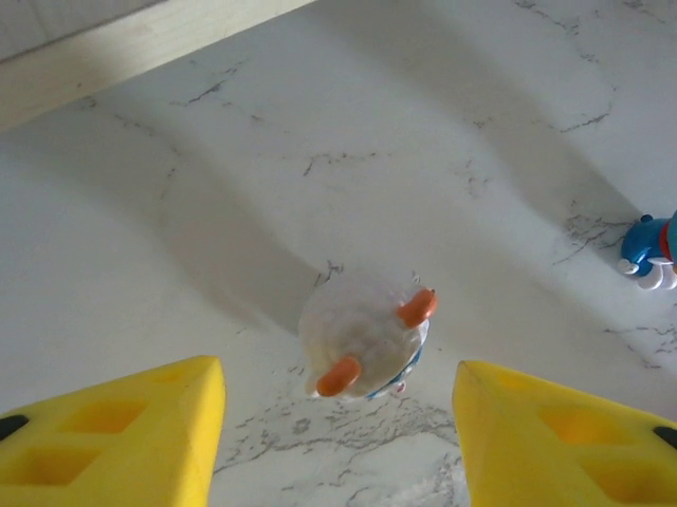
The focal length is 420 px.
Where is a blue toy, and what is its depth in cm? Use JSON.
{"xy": [650, 242], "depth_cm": 13.0}
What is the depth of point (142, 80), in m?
0.13
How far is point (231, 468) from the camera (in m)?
0.12
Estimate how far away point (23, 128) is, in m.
0.12
